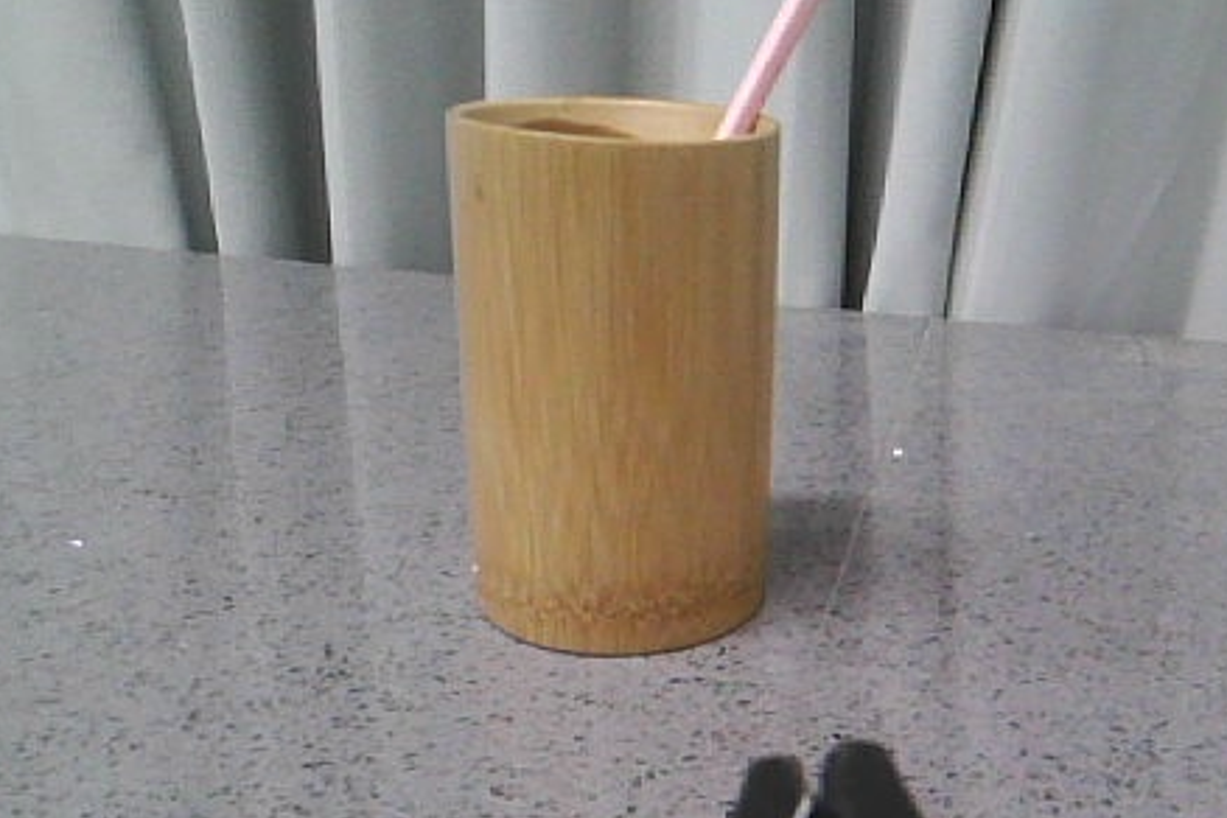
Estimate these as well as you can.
- the holder seen at (614,371) length estimate: 0.15m.
- gripper opening for the holder seen at (614,371): 0.07m.
- depth to the holder seen at (614,371): 0.32m.
